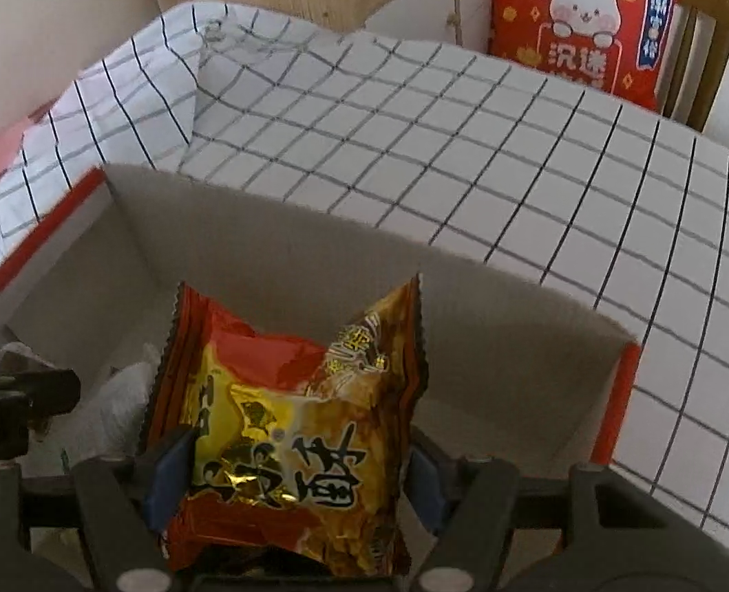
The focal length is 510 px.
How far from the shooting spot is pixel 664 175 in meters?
0.358

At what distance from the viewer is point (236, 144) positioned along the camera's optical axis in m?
0.423

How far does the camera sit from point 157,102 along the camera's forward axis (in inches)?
17.11

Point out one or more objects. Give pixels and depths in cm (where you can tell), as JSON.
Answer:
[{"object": "red-and-gold packet", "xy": [295, 432], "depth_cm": 12.1}, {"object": "red rabbit cushion", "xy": [580, 8], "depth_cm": 73.3}, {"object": "wooden chair", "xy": [705, 27]}]

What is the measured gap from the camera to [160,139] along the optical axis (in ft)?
1.402

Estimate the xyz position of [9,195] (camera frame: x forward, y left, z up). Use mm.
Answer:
(380, 319, 97)

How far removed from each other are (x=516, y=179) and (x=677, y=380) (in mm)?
184

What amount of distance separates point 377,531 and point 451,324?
110 mm

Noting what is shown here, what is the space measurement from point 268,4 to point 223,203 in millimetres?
433

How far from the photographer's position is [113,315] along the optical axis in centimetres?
29.1

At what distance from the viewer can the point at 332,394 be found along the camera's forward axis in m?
0.125

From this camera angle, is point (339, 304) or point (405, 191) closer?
point (339, 304)

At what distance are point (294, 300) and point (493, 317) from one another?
4.18 inches

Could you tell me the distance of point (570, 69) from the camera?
808mm

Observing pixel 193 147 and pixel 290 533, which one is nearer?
pixel 290 533

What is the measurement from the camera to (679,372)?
0.865 feet

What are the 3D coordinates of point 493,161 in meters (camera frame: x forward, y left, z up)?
(0.378, -0.101, 0.103)

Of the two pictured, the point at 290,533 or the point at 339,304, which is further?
the point at 339,304
